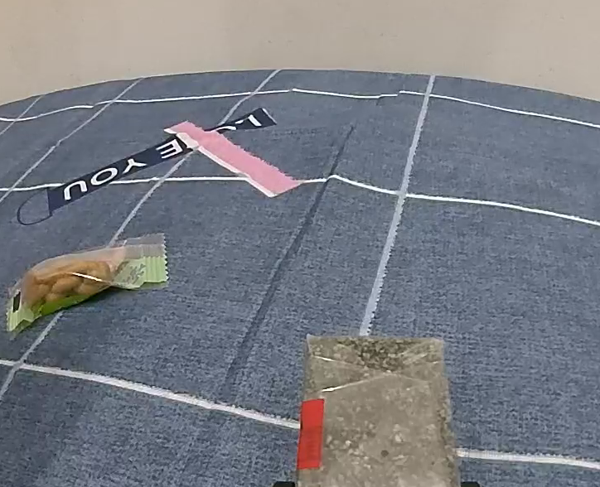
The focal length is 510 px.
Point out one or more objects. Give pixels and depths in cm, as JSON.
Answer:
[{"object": "blue cloth", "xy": [542, 304], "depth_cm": 16.5}, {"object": "grey packet", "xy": [376, 436], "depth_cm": 10.2}]

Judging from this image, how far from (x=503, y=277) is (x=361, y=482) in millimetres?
111

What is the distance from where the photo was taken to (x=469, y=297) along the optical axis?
171 mm

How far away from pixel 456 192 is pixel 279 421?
13.8 cm

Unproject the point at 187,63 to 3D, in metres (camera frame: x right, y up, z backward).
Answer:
(-0.099, 0.160, -0.419)

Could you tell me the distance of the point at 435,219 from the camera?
0.690 feet

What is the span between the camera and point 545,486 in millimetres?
111

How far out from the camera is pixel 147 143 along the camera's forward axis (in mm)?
309

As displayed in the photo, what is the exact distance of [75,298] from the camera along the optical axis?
0.19 meters

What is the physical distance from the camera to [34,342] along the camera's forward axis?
0.591ft

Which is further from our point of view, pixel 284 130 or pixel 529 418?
pixel 284 130

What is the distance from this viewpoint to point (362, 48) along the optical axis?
0.37m

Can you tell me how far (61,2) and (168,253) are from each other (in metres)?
0.37

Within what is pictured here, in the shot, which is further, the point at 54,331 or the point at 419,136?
the point at 419,136

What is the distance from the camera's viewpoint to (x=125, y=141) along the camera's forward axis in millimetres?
320

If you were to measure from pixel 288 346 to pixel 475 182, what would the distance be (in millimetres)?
128

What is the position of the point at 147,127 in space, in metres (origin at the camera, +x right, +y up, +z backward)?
(-0.104, 0.083, -0.334)
